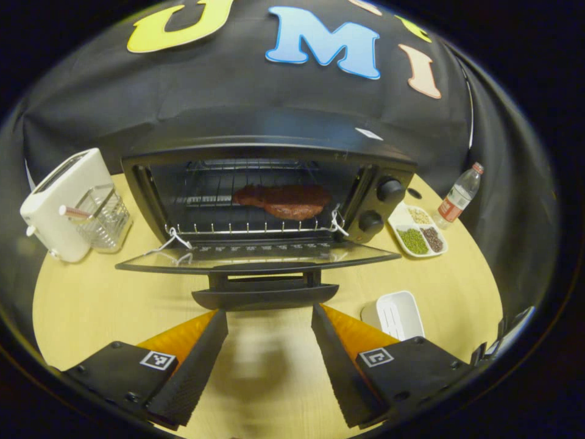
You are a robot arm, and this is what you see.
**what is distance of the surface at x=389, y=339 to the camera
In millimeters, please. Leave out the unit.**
77

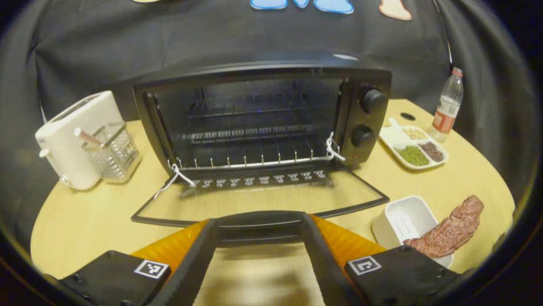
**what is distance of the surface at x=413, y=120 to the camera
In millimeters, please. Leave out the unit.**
456

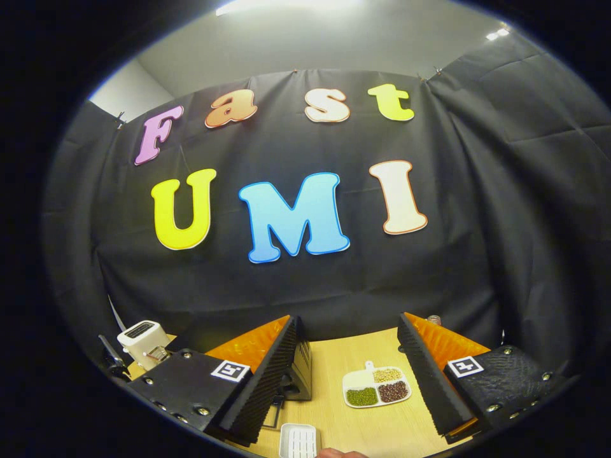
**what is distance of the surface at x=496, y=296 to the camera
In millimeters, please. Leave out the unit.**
498

